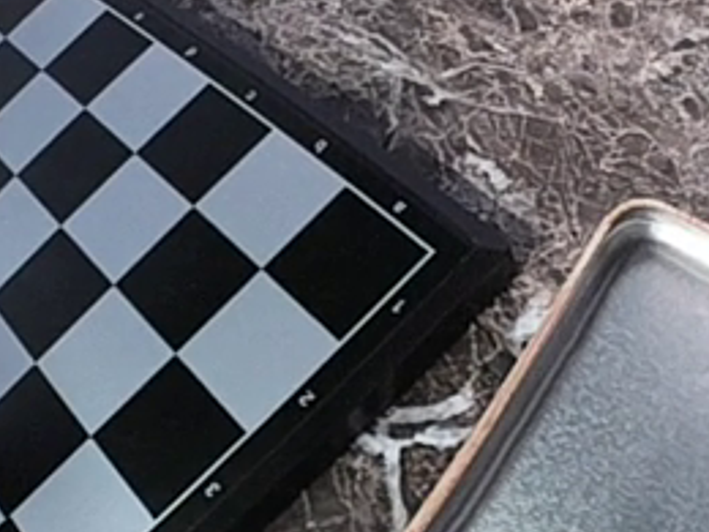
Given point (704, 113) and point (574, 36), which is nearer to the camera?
point (704, 113)

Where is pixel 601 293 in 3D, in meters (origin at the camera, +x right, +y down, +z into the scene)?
(0.062, 0.006, 0.230)

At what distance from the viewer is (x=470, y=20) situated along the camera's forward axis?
0.285 meters

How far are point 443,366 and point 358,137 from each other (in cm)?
6.7

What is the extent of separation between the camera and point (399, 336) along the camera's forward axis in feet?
0.739

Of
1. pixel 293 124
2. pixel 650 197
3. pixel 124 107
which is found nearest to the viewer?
pixel 650 197

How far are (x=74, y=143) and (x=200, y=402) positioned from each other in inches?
4.13

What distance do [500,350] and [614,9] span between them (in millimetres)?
114

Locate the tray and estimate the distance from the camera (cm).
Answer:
(696, 486), 20.3 cm

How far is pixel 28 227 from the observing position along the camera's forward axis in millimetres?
276

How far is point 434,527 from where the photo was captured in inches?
8.32

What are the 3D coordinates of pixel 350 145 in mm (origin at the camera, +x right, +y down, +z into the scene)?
(-1, -33, 254)

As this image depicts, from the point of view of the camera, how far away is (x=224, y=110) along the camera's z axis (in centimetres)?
27.4

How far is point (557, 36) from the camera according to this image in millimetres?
272

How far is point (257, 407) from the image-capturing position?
226mm

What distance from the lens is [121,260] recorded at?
0.259 metres

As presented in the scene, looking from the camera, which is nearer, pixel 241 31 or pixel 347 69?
pixel 347 69
